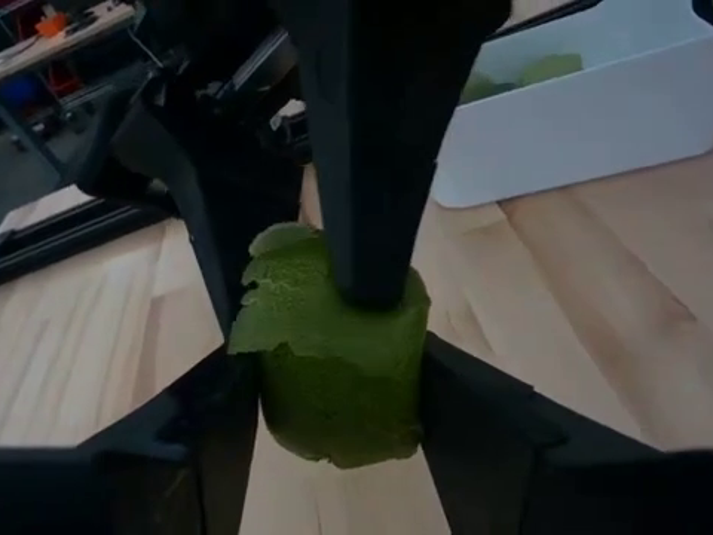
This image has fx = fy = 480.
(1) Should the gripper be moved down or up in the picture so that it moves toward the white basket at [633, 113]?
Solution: Up
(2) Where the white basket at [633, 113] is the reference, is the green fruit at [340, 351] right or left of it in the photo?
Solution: Left
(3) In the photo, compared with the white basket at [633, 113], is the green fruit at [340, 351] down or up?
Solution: Down
